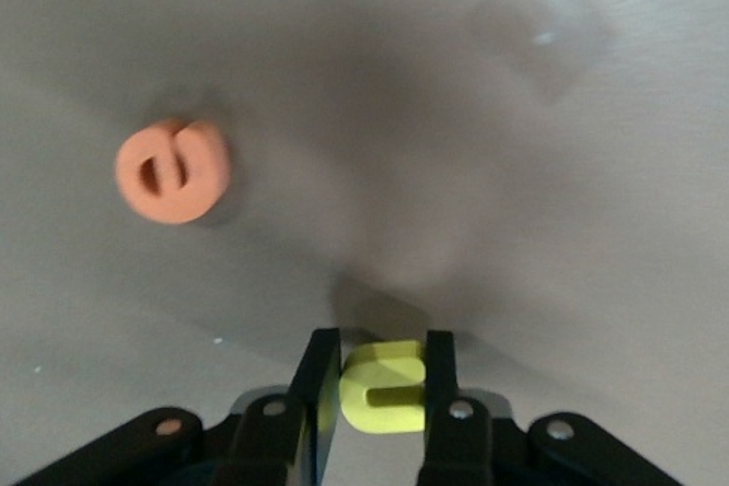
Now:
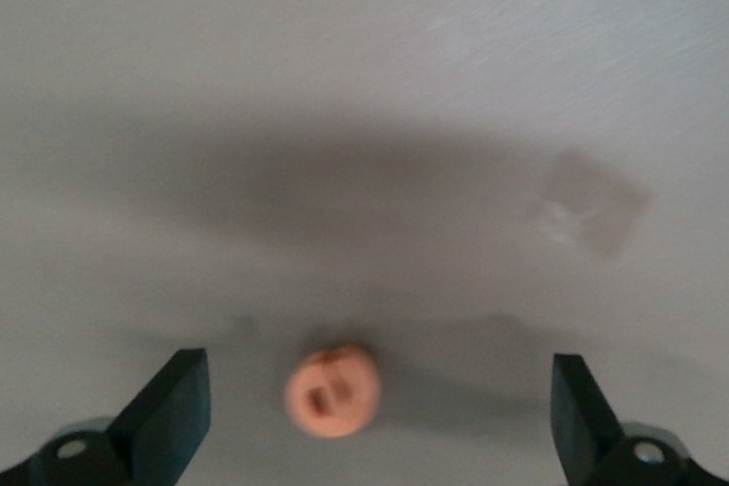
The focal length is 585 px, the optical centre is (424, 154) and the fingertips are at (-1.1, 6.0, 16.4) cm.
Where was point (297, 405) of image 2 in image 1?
[129, 175]
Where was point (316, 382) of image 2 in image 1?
[153, 152]
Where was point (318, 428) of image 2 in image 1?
[149, 208]
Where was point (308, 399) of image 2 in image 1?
[141, 171]
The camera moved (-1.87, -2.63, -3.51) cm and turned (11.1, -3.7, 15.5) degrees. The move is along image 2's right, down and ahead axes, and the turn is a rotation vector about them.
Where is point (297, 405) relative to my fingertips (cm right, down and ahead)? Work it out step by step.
In image 1: (129, 175)
Lens distortion: small
Corrected for the turn = (129, 175) rotated by (-11.1, 3.7, -15.5) degrees = (196, 362)
Parallax in x = 196 - 297 = -101 px
Pixels from centre = 196 - 424 = -228 px
Depth = (focal length * move right - pixels from centre * move ahead) / parallax = (585 * (-1.87) - (-228) * (-3.51)) / (-101) = (-1093.95 - 800.28) / (-101) = -1894.23 / (-101) = 18.8 cm
Right of the camera = (x - centre x) * depth / focal length = (297 - 424) * 18.8 / 585 = -4.1 cm
Down from the camera = (y - centre y) * depth / focal length = (405 - 154) * 18.8 / 585 = 8.1 cm
Offset = (right, down, depth) - fingertips = (-4.1, 8.1, 18.8) - (-1.1, 6.0, 16.4) = (-3.0, 2.1, 2.4) cm
Would the fingertips close on that exact spot? no
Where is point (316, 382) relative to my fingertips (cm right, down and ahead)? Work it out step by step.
In image 1: (153, 152)
Lens distortion: small
Corrected for the turn = (153, 152) rotated by (-11.1, 3.7, -15.5) degrees = (215, 332)
Parallax in x = 215 - 316 = -101 px
Pixels from centre = 215 - 424 = -209 px
Depth = (focal length * move right - pixels from centre * move ahead) / parallax = (585 * (-1.87) - (-209) * (-3.51)) / (-101) = (-1093.95 - 733.59) / (-101) = -1827.54 / (-101) = 18.1 cm
Right of the camera = (x - centre x) * depth / focal length = (316 - 424) * 18.1 / 585 = -3.3 cm
Down from the camera = (y - centre y) * depth / focal length = (382 - 154) * 18.1 / 585 = 7.1 cm
Offset = (right, down, depth) - fingertips = (-3.3, 7.1, 18.1) - (-1.1, 6.0, 16.4) = (-2.2, 1.1, 1.7) cm
Would the fingertips close on that exact spot? no
